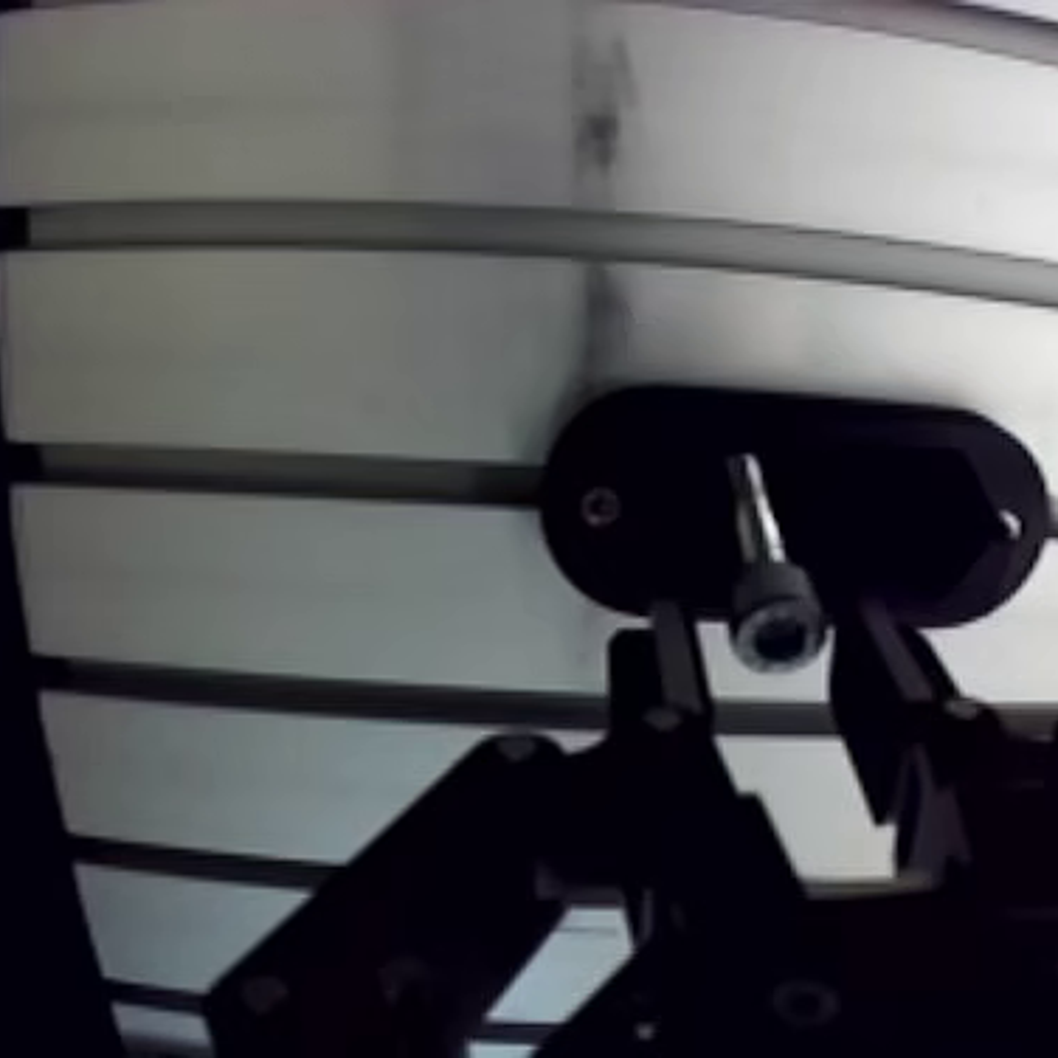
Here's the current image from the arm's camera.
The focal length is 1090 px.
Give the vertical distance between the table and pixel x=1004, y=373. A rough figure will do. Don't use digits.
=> zero centimetres
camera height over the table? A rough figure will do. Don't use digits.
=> twenty centimetres
